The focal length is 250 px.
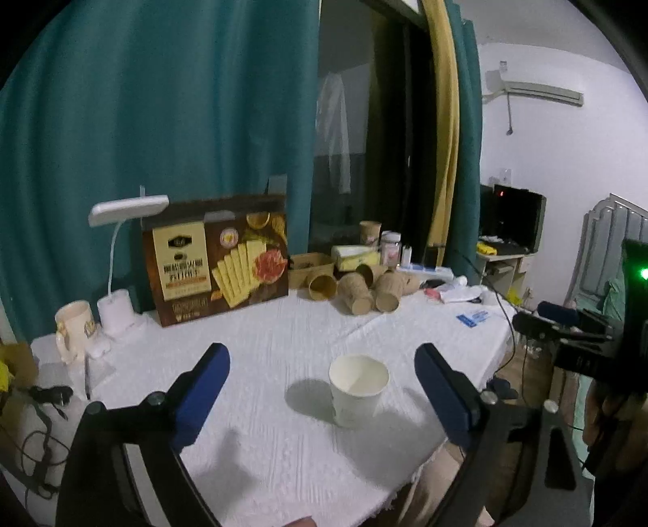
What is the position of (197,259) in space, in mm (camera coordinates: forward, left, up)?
(480, 261, 34)

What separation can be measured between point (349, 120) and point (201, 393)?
1.687 metres

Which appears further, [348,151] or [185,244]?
[348,151]

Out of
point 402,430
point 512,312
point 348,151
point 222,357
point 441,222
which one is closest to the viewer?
point 222,357

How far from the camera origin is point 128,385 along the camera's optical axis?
11.65 inches

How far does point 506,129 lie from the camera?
1.469 metres

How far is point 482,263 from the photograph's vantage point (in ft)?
3.801

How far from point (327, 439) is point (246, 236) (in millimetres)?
433

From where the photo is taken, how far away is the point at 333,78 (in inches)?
47.98

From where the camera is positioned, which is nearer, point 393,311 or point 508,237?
point 393,311

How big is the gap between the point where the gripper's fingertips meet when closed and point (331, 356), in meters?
0.321

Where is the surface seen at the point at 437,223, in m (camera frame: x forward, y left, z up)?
(1.104, -0.568, 0.256)

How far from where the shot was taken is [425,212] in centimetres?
118.6

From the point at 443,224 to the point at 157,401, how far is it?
1.290 metres

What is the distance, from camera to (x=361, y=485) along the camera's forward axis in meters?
0.205

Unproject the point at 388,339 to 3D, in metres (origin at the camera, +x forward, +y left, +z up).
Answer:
(0.477, -0.135, -0.128)

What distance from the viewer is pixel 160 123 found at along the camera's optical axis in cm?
40.2

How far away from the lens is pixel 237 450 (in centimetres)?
24.0

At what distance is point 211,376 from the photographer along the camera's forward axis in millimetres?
93

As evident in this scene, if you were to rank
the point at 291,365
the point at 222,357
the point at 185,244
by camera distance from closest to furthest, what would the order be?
1. the point at 222,357
2. the point at 291,365
3. the point at 185,244

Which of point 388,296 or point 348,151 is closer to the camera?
point 388,296

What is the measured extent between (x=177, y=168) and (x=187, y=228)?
0.577 ft

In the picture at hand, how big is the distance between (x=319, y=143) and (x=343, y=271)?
3.427ft

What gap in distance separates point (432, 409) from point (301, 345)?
26.4 centimetres

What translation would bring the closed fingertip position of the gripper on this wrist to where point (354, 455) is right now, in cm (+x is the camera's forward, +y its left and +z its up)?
(11.6, -4.1, -18.6)

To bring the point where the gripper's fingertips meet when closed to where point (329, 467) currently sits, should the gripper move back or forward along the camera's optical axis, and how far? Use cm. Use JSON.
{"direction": "forward", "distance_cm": 9.9}

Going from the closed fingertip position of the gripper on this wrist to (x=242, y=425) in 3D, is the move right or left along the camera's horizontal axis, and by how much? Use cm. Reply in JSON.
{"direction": "left", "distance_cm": 10.5}
